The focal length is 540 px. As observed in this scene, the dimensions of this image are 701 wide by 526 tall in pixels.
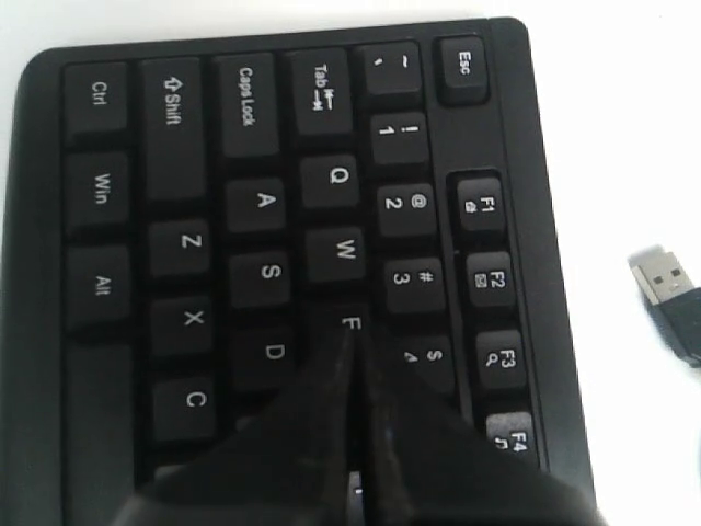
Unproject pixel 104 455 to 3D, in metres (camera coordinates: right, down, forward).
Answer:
(-0.057, 0.050, 0.126)

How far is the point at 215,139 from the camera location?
139mm

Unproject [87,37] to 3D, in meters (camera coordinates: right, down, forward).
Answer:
(-0.079, -0.062, 0.165)

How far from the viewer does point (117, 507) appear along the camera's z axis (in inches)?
4.90

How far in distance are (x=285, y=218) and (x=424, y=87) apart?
51 millimetres

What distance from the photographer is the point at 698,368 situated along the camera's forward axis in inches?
6.18

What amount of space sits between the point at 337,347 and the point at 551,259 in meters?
0.067

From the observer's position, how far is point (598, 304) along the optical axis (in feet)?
0.522

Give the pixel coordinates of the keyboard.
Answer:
[196, 218]

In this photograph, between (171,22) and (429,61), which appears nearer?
(429,61)

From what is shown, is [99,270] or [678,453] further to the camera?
[678,453]

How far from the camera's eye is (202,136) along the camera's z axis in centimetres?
13.8

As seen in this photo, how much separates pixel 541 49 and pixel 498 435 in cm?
11.7

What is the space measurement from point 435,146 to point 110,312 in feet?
0.299

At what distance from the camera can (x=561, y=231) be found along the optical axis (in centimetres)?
16.2

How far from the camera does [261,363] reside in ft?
0.425

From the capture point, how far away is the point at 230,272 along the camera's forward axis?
133mm
